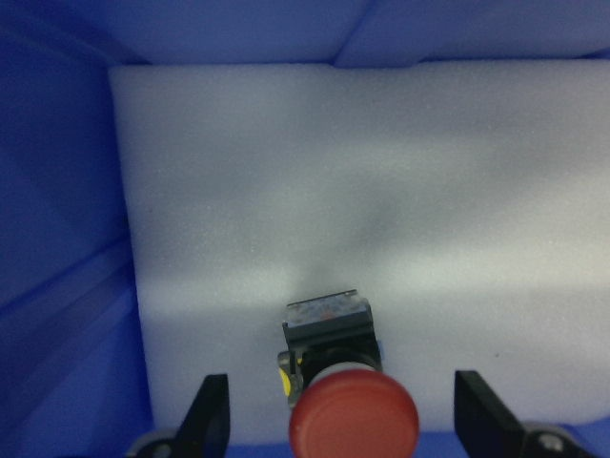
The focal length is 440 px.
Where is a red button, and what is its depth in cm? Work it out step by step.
Pixel: (356, 414)
Edges: (293, 413), (416, 413)
Apparent size = 416 - 293 = 123 px
Physical size ≈ 3.8 cm
Distance = focal length · physical size / apparent size = 440 · 3.8 / 123 = 13.6 cm
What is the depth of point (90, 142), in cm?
16.5
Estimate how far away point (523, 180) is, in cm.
19.8
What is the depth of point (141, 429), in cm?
20.1
